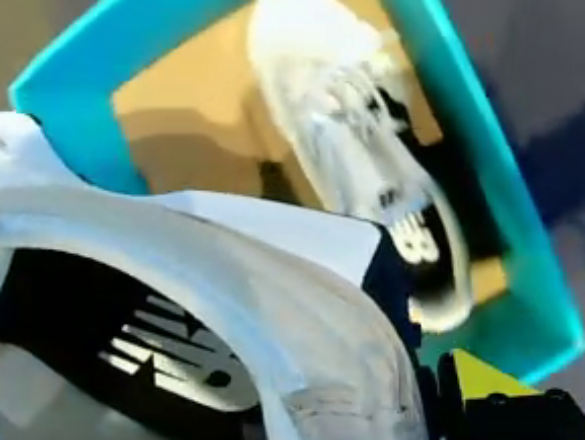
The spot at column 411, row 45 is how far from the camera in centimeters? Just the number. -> 30.9
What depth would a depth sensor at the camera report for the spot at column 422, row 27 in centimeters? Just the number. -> 25.3
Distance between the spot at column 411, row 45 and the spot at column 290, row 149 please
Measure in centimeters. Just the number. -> 13.9
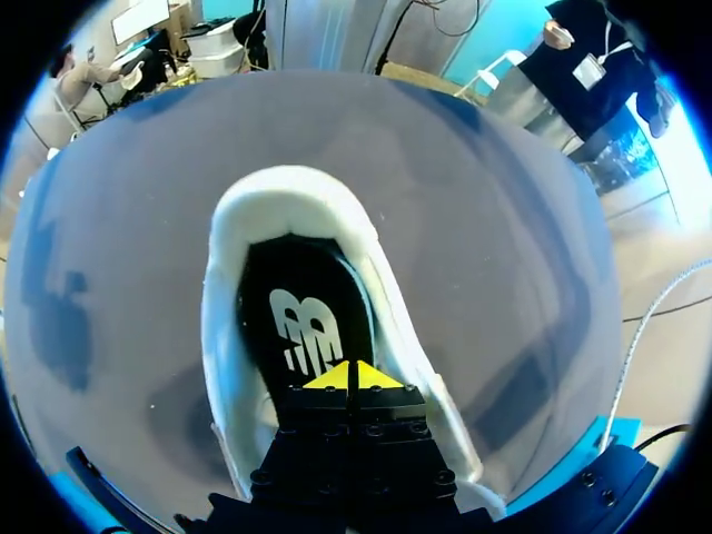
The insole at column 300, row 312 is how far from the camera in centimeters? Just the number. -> 10.6
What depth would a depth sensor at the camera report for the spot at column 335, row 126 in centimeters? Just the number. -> 21.1
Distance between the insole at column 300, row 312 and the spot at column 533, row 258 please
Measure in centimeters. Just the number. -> 28.1
